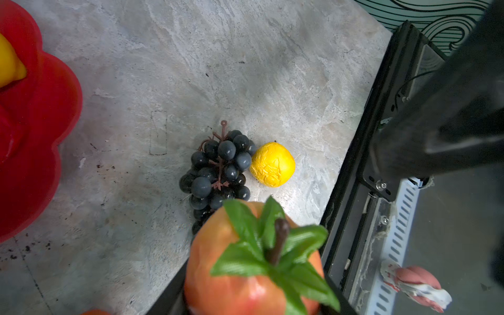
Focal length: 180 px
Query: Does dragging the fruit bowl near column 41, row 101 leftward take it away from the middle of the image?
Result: yes
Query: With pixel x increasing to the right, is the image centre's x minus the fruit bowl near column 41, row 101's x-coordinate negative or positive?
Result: positive
